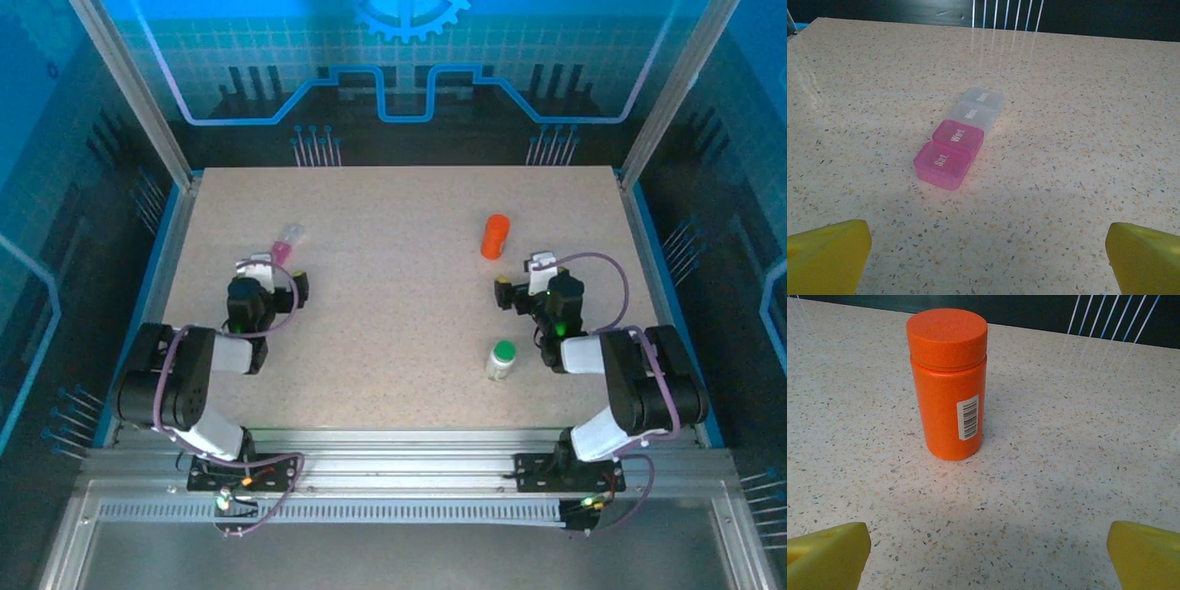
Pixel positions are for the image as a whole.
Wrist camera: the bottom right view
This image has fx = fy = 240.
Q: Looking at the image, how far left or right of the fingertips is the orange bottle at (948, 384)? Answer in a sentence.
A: For the fingers to line up with the orange bottle at (948, 384), the hand should shift 2.4 cm left.
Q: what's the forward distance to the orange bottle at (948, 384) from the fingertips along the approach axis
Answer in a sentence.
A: In the pointing direction, the distance still to close between the jaws and the orange bottle at (948, 384) is 8.5 cm.
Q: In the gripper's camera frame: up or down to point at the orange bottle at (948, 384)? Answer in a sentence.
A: To be aimed dead at the orange bottle at (948, 384), I should move in my camera view up.
